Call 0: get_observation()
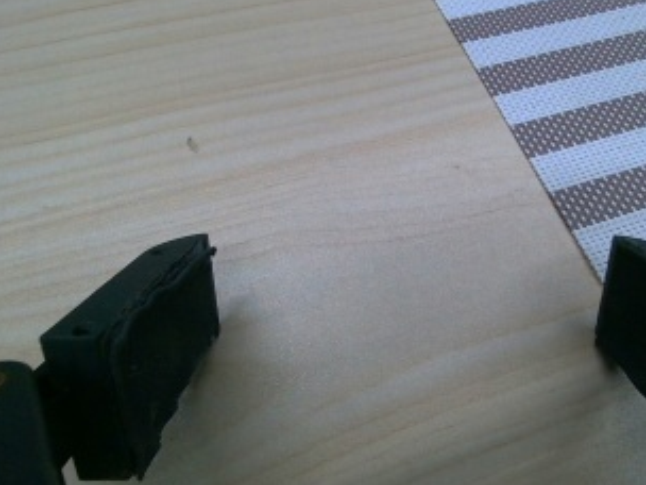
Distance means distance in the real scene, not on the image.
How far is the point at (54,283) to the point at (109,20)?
9.2cm.
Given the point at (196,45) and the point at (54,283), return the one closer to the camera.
The point at (54,283).
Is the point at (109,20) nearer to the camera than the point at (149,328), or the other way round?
The point at (149,328).
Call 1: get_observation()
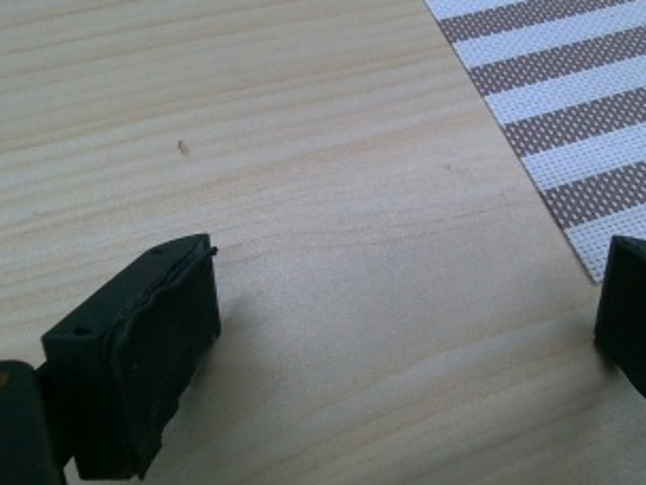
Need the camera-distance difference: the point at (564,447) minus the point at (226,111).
-4.7cm.
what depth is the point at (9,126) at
13.7cm.
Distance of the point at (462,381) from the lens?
9.4cm.
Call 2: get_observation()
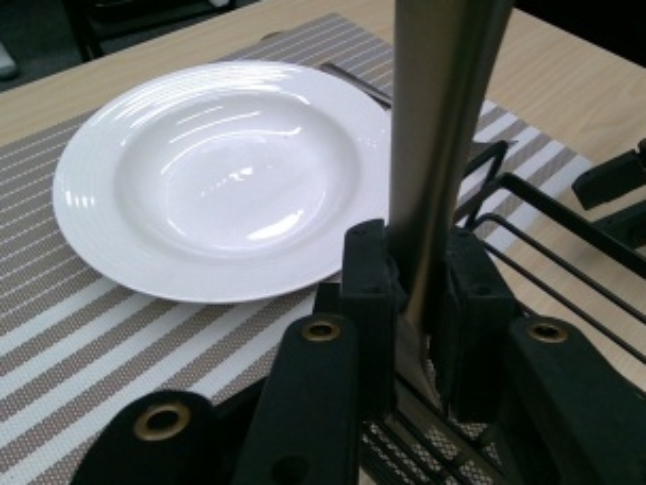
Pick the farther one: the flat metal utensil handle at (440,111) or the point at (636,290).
The point at (636,290).
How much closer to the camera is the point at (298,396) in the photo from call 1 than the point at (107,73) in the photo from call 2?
31.4cm.
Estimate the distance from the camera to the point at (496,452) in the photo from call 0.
8.7cm.
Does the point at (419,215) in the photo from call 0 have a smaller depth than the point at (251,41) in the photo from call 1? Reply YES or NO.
YES.
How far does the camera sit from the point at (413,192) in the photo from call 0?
11.6cm.
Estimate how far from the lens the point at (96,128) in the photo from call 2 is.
31.1cm.
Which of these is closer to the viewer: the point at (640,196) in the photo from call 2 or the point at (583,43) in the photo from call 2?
The point at (640,196) in the photo from call 2.
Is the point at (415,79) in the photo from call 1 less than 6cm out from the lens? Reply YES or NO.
NO.
